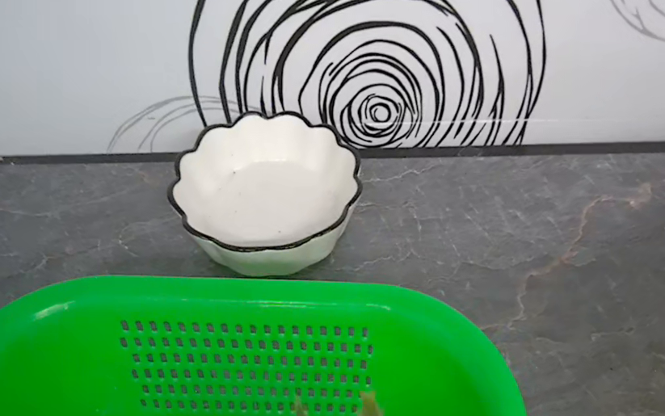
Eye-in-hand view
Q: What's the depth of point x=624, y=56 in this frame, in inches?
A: 19.1 inches
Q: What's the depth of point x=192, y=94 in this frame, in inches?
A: 19.4 inches
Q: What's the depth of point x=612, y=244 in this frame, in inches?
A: 16.6 inches
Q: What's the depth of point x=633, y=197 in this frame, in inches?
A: 17.9 inches
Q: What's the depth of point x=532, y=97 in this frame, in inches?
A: 20.1 inches
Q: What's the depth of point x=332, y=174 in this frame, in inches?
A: 17.4 inches
